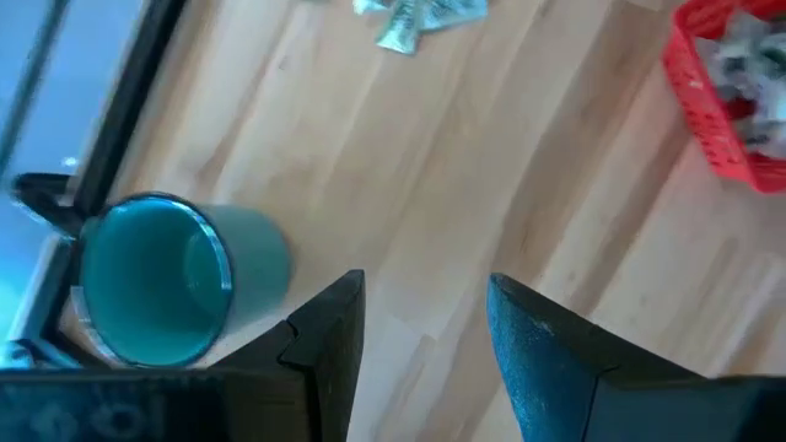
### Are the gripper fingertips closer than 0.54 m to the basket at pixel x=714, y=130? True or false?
True

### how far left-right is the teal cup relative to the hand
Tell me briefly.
Close to 0.186 m to the left.

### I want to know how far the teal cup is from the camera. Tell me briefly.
Approximately 0.328 m.

